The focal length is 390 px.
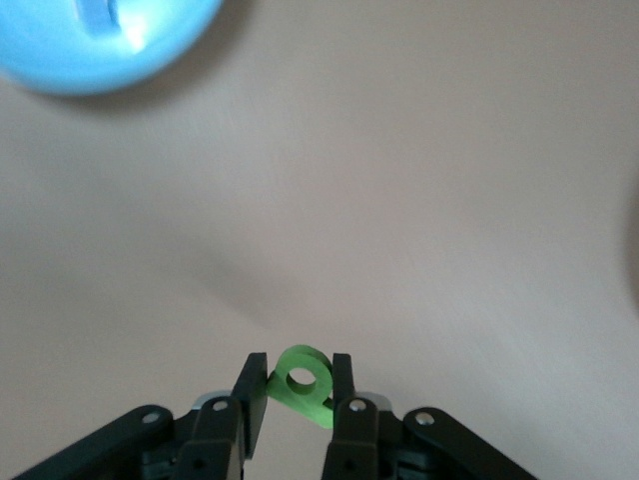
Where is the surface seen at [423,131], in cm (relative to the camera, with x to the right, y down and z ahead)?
(6.5, -7.3, 24.9)

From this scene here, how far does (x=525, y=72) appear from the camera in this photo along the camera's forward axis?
24.9 cm

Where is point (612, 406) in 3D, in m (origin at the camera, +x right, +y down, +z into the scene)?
(0.190, 0.106, 0.252)

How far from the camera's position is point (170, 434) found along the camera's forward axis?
109 mm

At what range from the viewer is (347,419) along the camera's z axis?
0.364ft

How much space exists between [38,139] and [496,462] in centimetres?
30.0

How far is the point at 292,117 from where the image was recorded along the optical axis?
0.816 ft

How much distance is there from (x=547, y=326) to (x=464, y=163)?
0.392ft

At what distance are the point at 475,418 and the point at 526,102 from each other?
208 millimetres

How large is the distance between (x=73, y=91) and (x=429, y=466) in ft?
0.866

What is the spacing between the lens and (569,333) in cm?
25.1

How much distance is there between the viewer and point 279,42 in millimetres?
248

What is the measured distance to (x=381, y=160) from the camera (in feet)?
0.818

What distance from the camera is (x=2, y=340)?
0.822 feet

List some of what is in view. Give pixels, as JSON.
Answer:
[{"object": "green letter", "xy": [304, 384]}]
